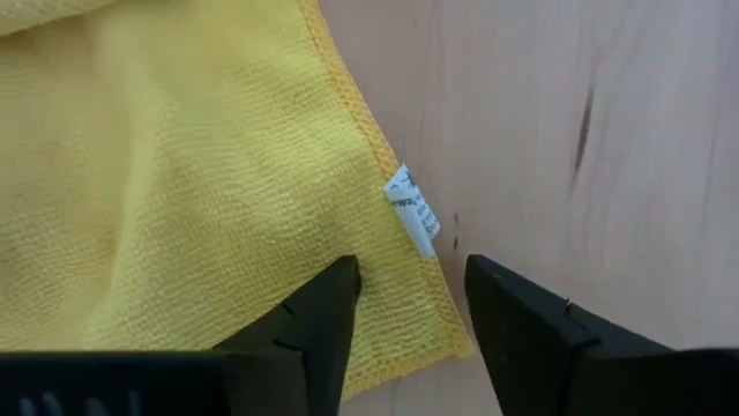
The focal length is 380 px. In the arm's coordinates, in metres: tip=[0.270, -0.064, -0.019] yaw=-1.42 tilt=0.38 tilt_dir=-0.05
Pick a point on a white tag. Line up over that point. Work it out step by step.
White tag: pixel (412, 213)
Going straight down, the gripper lands at: (407, 277)
Error right in the image ≈ 0.000 m
Error up in the image ≈ 0.019 m
Image right, in the arm's axes = (cos(yaw), sin(yaw)) = (cos(-1.42), sin(-1.42)) = (0.150, -0.989)
Image up, in the arm's axes = (-sin(yaw), cos(yaw)) = (0.989, 0.150)
Move = error right × image right + error up × image up = 0.000 × (0.150, -0.989) + 0.019 × (0.989, 0.150) = (0.019, 0.003) m
Target = tip + move = (0.270, -0.064) + (0.019, 0.003) = (0.289, -0.061) m
Length of the move = √(0.019² + 0.003²) = 0.019 m
Lined up before the move (within 0.02 m)? 0.019 < 0.02, so yes
